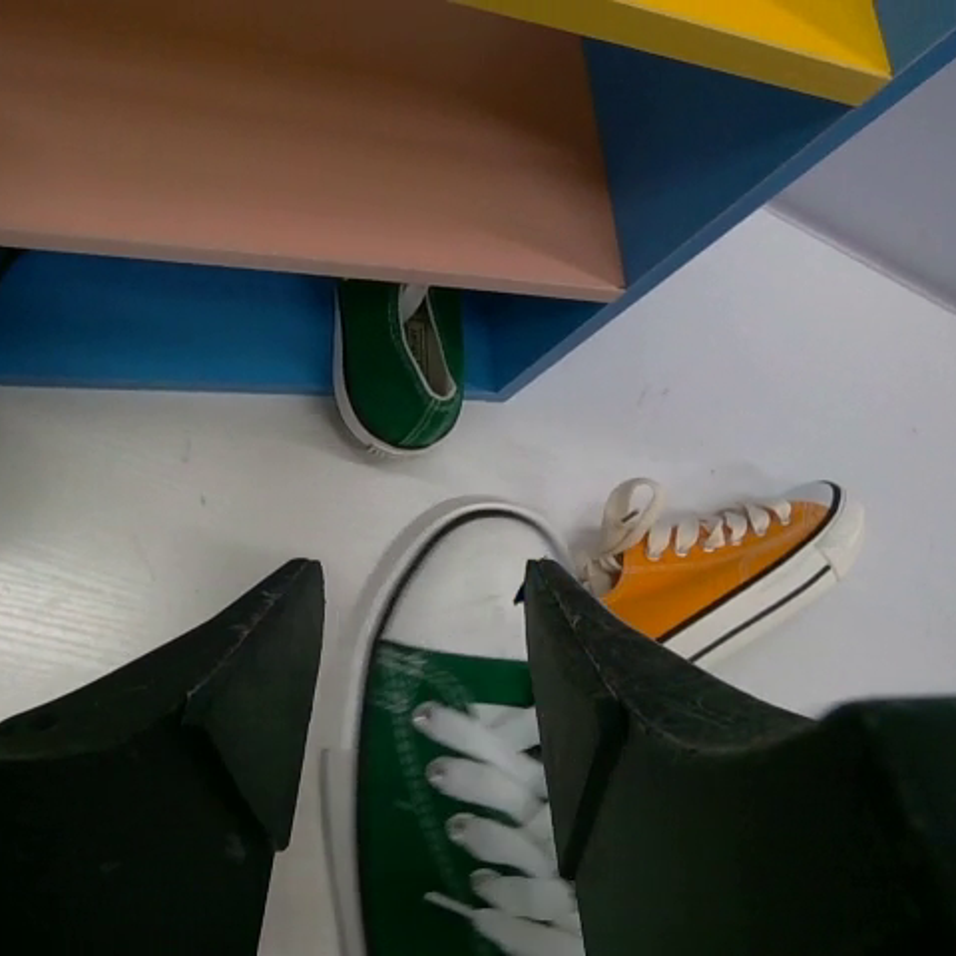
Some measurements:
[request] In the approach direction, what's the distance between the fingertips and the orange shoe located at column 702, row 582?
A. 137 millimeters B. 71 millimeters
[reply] A
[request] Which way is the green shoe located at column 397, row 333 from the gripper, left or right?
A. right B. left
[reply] B
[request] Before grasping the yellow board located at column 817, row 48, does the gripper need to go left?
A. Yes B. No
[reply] B
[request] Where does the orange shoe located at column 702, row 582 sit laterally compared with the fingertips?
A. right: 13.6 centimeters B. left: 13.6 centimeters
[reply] A
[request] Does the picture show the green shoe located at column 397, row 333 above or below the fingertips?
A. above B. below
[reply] A
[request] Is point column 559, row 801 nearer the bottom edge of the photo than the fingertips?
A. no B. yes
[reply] B
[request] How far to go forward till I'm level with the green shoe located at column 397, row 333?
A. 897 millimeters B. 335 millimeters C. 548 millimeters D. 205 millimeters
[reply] D
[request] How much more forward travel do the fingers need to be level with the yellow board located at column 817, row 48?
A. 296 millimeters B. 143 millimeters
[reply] B
